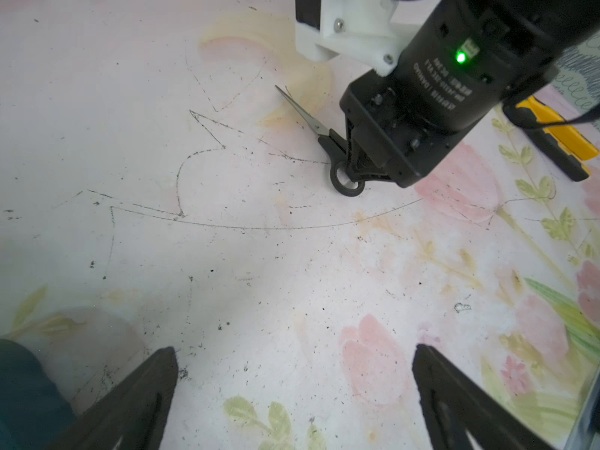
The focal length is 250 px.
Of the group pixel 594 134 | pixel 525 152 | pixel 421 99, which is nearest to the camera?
pixel 421 99

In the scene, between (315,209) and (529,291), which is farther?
(529,291)

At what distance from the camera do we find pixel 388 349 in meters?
0.217

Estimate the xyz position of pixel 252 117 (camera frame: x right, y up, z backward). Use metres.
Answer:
(-0.048, 0.100, -0.250)

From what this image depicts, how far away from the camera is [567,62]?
388 millimetres

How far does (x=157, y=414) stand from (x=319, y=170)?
0.685 ft

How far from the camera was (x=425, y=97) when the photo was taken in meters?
0.139

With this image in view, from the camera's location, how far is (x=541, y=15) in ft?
0.317

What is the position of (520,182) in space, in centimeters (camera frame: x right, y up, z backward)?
(25.9, 4.7, -29.9)

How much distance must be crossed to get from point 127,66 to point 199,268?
0.652ft

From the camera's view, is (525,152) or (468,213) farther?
(525,152)

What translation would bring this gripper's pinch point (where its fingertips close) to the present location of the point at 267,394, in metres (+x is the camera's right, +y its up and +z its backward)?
(-0.022, -0.070, -0.094)

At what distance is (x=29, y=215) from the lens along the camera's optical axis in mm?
189

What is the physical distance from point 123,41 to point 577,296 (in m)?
0.526

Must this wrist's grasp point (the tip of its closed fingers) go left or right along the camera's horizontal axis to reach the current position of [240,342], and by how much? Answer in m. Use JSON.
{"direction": "left", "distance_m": 0.044}

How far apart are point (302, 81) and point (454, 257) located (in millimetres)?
234

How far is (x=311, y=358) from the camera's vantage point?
0.667 ft

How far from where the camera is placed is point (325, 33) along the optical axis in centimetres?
16.5

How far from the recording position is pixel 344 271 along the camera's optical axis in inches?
8.95

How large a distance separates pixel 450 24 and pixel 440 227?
7.34 inches

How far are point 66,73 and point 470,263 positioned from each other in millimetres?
419

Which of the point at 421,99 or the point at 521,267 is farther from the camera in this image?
the point at 521,267

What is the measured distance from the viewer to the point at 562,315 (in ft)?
0.856

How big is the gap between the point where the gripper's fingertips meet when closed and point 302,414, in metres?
0.127

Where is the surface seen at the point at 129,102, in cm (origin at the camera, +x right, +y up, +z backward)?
(-15.8, 10.7, -22.9)

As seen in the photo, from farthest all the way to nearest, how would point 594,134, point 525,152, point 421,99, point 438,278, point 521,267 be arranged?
point 594,134 > point 525,152 > point 521,267 > point 438,278 > point 421,99

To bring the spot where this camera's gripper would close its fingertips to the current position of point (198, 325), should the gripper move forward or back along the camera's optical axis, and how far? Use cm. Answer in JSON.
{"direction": "forward", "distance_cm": 9.7}
